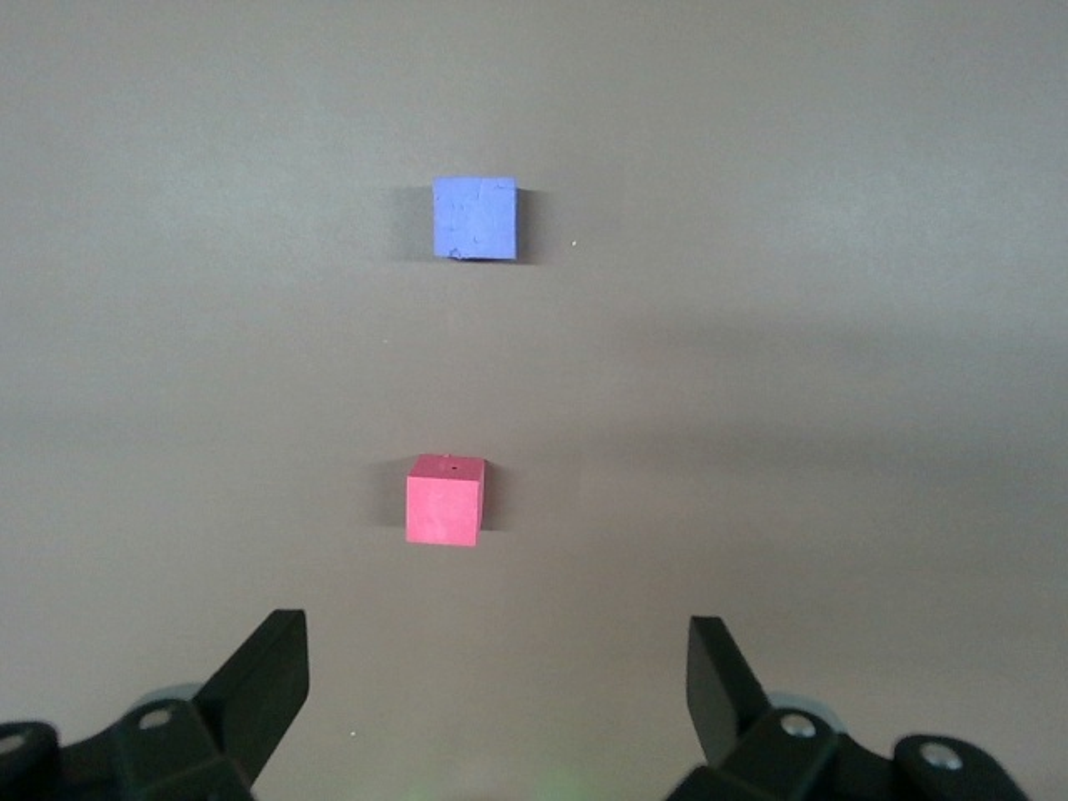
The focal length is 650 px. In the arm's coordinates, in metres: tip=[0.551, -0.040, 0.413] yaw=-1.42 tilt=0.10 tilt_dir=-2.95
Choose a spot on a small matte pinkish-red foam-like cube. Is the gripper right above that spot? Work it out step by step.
Small matte pinkish-red foam-like cube: pixel (446, 483)
Spot straight below the gripper: (525, 390)
Error right in the image ≈ -0.066 m
Error up in the image ≈ -0.068 m
Image right, in the arm's axes = (cos(yaw), sin(yaw)) = (cos(-1.42), sin(-1.42)) = (0.150, -0.989)
Image up, in the arm's axes = (-sin(yaw), cos(yaw)) = (0.989, 0.150)
Move = error right * image right + error up * image up = -0.066 * (0.150, -0.989) + (-0.068) * (0.989, 0.150) = (-0.077, 0.055) m
New position = tip + move = (0.551, -0.040) + (-0.077, 0.055) = (0.474, 0.015) m
Distance to move = sqrt((-0.077)^2 + 0.055^2) = 0.095 m
Lined up (within 0.02 m)? 0.095 >= 0.02, so no
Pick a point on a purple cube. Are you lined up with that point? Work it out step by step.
Purple cube: pixel (473, 207)
Spot straight below the gripper: (525, 390)
Error right in the image ≈ -0.035 m
Error up in the image ≈ 0.151 m
Image right, in the arm's axes = (cos(yaw), sin(yaw)) = (cos(-1.42), sin(-1.42)) = (0.150, -0.989)
Image up, in the arm's axes = (-sin(yaw), cos(yaw)) = (0.989, 0.150)
Move = error right * image right + error up * image up = -0.035 * (0.150, -0.989) + 0.151 * (0.989, 0.150) = (0.144, 0.057) m
New position = tip + move = (0.551, -0.040) + (0.144, 0.057) = (0.695, 0.017) m
Distance to move = sqrt(0.144^2 + 0.057^2) = 0.155 m
Lined up (within 0.02 m)? 0.155 >= 0.02, so no
